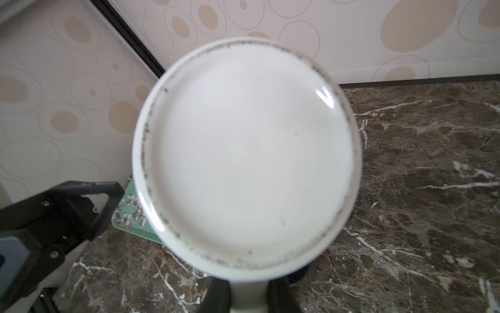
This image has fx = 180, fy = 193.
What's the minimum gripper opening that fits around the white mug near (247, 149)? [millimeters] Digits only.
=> 76
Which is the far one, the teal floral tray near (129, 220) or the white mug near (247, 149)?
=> teal floral tray
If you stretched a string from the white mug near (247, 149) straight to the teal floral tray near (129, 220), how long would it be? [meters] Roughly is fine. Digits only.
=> 0.59
